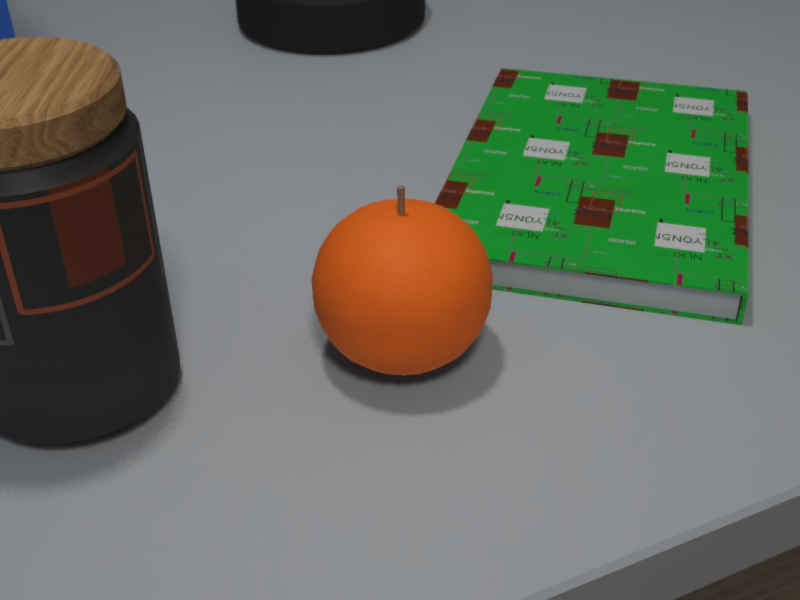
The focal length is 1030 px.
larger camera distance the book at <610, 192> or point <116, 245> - The book at <610, 192>.
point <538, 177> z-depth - 448 mm.
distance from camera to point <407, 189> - 470 mm.
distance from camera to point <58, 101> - 276 mm.
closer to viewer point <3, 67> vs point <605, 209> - Point <3, 67>.
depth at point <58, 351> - 306 mm.
